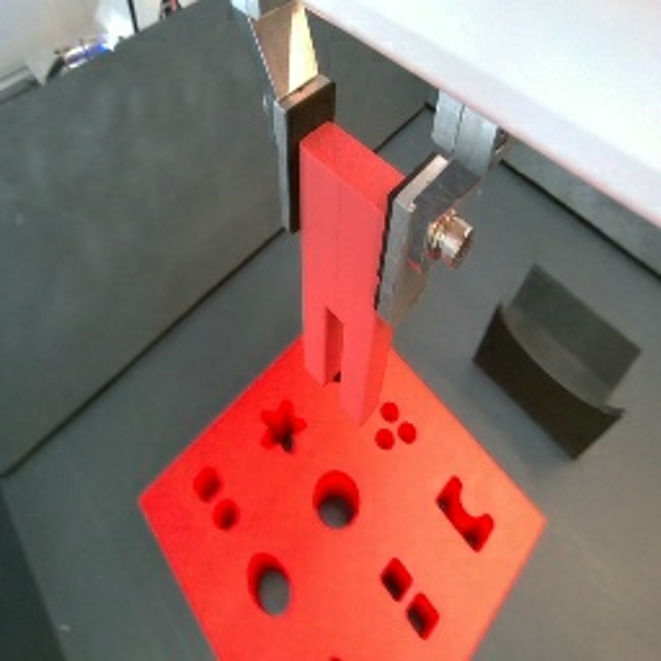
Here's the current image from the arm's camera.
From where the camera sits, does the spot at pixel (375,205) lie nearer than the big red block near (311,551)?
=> Yes.
